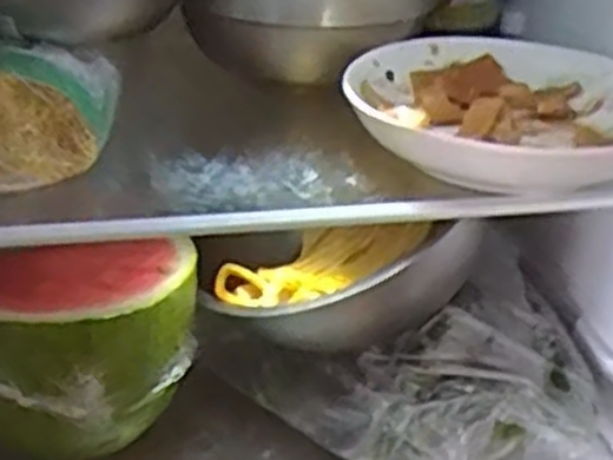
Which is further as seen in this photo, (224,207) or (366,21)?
(366,21)

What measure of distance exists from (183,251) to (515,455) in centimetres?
25.2

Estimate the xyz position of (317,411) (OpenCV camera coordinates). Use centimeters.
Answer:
(0.7, 11.7, 61.0)

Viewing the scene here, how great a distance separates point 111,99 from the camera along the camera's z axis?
51.4 cm

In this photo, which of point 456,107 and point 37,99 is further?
point 456,107

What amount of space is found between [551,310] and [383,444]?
157 mm

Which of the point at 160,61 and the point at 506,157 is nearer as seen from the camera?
the point at 506,157

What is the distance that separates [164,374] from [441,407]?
0.555 feet

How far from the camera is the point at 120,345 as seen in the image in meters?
0.518

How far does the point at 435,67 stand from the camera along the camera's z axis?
60.7cm

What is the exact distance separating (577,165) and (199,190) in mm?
195

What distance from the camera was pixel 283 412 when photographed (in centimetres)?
61.7

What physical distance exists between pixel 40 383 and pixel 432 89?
280mm

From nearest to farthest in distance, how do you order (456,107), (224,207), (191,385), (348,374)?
(224,207), (456,107), (348,374), (191,385)

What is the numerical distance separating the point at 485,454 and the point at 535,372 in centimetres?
6.2

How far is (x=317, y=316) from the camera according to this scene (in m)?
0.568

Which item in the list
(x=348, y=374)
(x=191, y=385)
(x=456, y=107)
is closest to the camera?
(x=456, y=107)

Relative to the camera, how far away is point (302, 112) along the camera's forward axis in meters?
0.633

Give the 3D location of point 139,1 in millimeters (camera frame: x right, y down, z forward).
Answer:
(-92, -126, 524)

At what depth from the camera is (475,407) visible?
58.1 cm

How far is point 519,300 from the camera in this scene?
0.648 meters

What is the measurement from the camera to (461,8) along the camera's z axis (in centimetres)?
67.2

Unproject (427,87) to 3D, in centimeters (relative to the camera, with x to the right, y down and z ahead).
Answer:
(7.1, -8.4, 56.8)
